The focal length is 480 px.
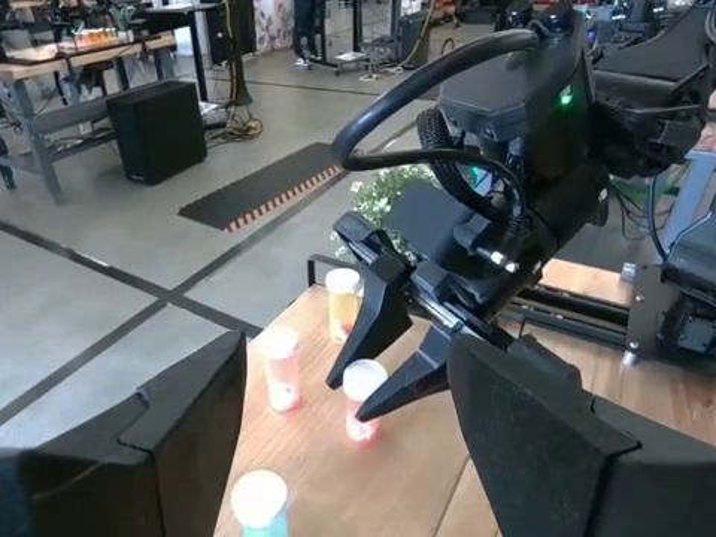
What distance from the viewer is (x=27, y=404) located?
5.063 ft

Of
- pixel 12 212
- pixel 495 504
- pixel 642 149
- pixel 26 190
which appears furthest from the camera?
pixel 26 190

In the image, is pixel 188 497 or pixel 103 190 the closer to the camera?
pixel 188 497

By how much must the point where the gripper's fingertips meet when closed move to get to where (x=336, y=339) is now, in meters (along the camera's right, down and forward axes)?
(-0.019, 0.040, 0.302)

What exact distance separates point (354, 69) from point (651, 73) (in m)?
5.85

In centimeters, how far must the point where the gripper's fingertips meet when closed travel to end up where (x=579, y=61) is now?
20.1

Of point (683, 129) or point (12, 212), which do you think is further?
point (12, 212)

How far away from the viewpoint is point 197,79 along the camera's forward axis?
165.20 inches

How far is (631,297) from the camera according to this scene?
0.67 metres

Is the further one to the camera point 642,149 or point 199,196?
point 199,196

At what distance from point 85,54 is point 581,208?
136.43 inches

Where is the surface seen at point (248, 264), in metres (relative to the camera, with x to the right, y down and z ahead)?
(-0.535, -0.018, 2.307)

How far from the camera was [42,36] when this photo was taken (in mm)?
3036

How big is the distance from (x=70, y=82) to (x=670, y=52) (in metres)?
3.69

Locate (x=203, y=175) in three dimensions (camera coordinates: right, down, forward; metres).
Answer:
(-1.071, -0.645, 3.259)

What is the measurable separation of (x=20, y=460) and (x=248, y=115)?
4.47m

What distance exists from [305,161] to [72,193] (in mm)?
1585

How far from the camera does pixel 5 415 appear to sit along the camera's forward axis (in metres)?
1.50

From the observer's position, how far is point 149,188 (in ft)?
10.17

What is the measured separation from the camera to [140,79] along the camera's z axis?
3.95 meters

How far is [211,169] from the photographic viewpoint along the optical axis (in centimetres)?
336.1

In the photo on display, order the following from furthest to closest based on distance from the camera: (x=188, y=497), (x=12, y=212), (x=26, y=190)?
(x=26, y=190), (x=12, y=212), (x=188, y=497)

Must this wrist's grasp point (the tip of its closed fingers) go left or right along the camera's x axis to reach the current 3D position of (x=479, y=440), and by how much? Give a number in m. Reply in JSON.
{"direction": "right", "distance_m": 0.023}

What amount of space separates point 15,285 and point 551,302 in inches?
94.36

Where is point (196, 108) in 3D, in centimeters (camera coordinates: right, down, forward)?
(-115.0, -113.7, 333.4)

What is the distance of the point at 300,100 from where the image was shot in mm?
4823

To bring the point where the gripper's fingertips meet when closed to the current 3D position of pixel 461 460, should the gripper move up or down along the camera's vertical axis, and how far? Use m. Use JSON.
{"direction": "down", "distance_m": 0.103}
